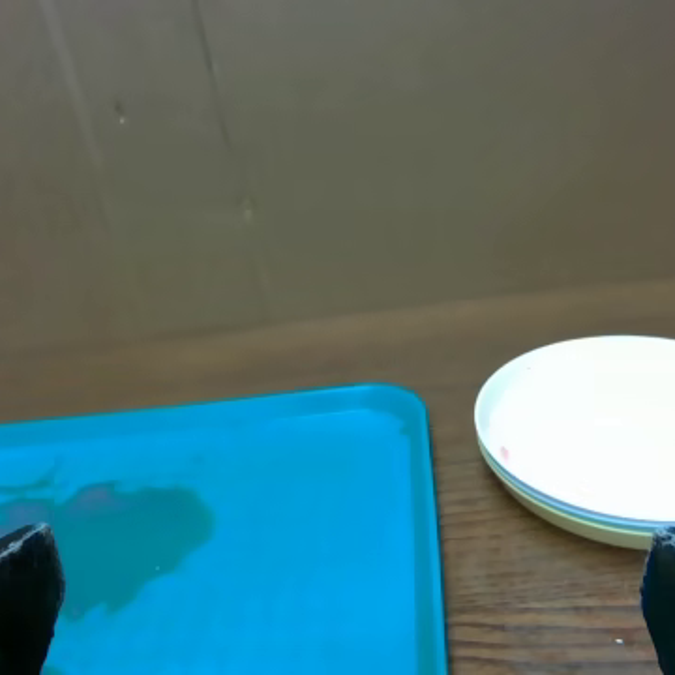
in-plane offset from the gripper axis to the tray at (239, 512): left: 0.07 m; down: 0.19 m
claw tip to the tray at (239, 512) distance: 0.31 m
